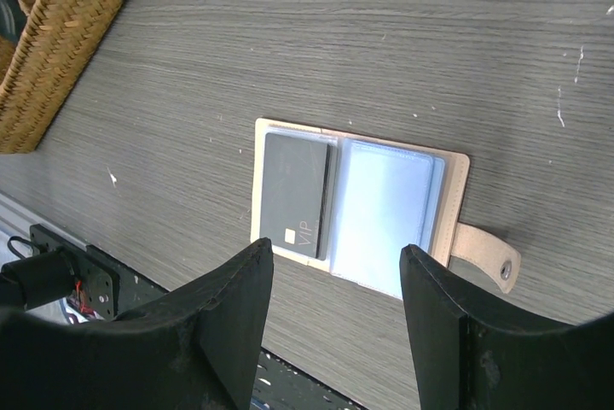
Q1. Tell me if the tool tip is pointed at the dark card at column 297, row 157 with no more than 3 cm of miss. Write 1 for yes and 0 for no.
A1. 0

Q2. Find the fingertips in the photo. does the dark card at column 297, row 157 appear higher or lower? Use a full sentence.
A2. In the photo, the dark card at column 297, row 157 appears higher than the fingertips.

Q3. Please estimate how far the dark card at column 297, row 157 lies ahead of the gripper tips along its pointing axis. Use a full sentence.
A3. The dark card at column 297, row 157 lies ahead of the gripper tips, along the gripper axis, by 11.4 cm.

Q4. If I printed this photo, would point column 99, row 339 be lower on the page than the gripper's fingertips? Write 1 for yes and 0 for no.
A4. 1.

